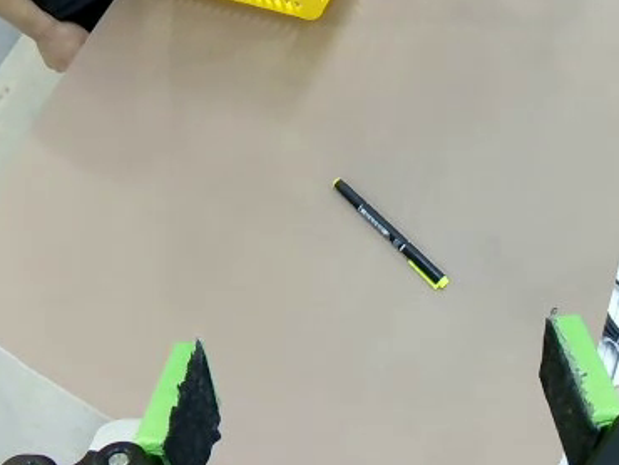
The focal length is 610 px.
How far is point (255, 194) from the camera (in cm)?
54.5
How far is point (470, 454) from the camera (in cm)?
43.5
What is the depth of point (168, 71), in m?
0.610
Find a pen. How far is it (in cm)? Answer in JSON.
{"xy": [375, 218], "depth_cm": 52.0}
